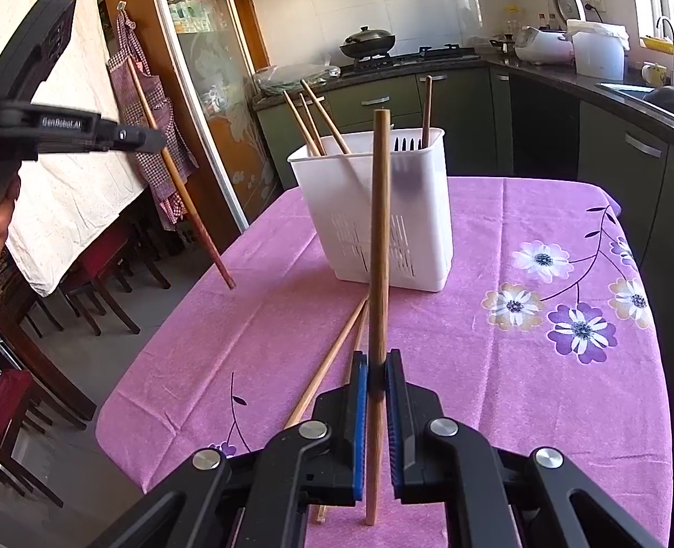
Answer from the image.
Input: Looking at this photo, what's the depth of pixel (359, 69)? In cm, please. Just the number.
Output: 166.1
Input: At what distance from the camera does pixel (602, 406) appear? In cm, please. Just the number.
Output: 19.1
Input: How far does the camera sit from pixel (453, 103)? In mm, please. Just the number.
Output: 1572
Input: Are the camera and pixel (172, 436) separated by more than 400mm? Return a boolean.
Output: false
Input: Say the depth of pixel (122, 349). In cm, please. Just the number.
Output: 165.6
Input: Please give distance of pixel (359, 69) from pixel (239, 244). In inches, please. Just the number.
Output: 62.1
